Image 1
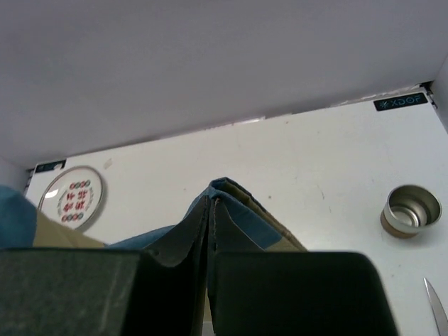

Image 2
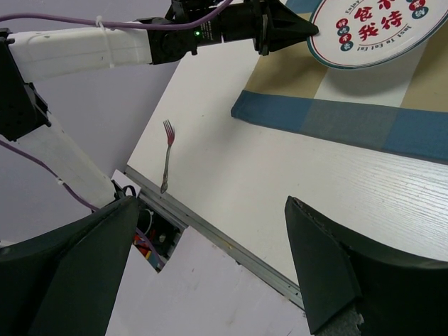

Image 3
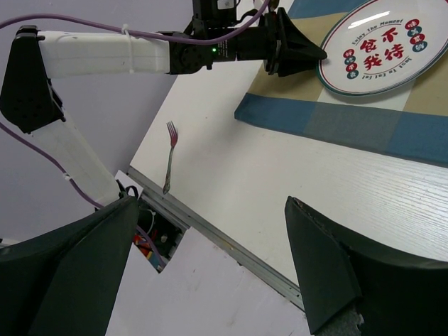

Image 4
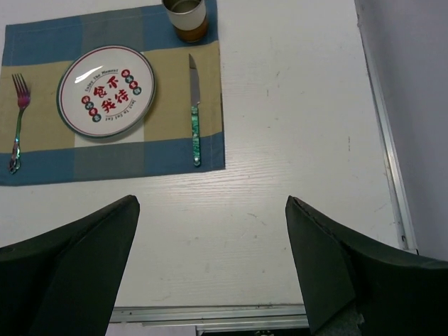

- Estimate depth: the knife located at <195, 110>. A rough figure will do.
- 52 centimetres
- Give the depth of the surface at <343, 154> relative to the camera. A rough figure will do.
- 48 centimetres
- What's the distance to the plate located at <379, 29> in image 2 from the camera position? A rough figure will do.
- 40 centimetres
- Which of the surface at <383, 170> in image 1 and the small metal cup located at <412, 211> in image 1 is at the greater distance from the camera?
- the surface at <383, 170> in image 1
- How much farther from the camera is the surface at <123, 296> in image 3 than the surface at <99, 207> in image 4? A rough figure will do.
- 13 centimetres
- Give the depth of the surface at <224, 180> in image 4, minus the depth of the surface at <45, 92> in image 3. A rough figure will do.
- 11 centimetres
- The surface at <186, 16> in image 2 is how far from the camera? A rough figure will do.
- 42 centimetres
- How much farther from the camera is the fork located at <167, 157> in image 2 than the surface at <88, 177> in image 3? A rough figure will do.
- 25 centimetres
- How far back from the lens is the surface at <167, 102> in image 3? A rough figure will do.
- 87 centimetres
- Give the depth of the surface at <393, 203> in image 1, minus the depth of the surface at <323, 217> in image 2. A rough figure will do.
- 39 centimetres
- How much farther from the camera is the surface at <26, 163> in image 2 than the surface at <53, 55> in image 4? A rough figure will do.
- 14 centimetres
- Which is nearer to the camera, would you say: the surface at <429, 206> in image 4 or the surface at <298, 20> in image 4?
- the surface at <429, 206> in image 4
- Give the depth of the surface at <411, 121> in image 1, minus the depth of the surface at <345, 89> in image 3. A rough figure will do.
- 16 centimetres
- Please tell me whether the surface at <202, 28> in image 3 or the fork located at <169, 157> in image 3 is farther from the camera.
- the fork located at <169, 157> in image 3
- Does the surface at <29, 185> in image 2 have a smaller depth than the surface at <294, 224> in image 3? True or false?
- false
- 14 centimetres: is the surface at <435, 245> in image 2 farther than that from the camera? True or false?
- true
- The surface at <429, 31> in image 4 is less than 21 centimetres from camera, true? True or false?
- false
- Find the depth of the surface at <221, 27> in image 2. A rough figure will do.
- 45 centimetres
